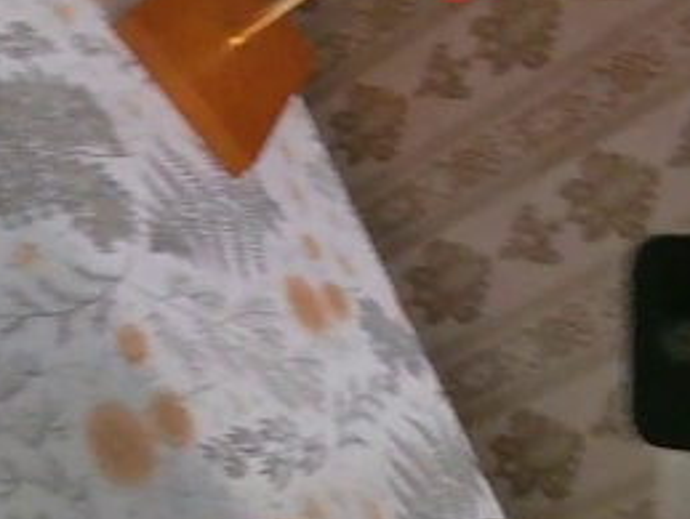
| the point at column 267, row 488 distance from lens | 51.6 centimeters |
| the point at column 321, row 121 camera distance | 84.4 centimeters |
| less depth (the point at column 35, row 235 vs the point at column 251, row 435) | the point at column 35, row 235 |
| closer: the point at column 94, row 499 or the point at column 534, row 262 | the point at column 94, row 499 |
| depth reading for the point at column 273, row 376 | 57.0 centimeters |
